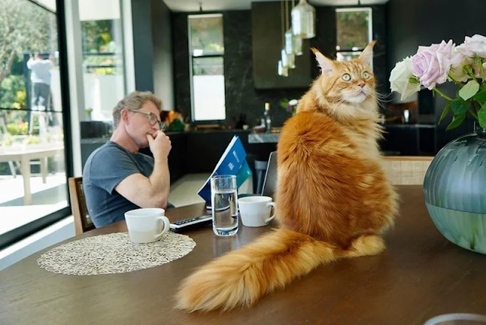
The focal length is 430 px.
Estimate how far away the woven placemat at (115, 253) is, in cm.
94.5
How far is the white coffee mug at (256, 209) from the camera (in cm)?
115.8
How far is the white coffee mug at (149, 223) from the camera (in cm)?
101.6
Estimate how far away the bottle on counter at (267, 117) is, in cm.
569.1
